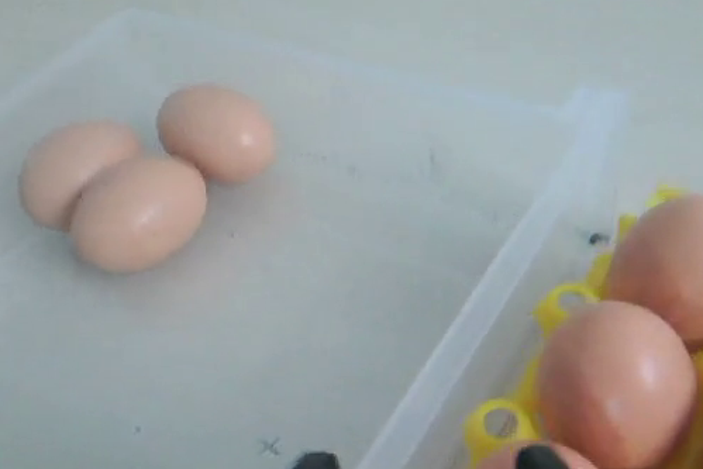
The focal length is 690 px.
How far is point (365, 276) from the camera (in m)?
0.288
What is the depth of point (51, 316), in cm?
29.2
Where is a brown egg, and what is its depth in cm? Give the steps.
Location: (614, 368)
Edge pixels: (548, 342), (685, 426)
Size in the image = √((685 - 548)² + (426 - 342)²) = 161 px
True size ≈ 4.1 cm
Depth = focal length × true size / size in the image = 690 × 4.1 / 161 = 17.6 cm
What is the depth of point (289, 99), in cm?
31.4
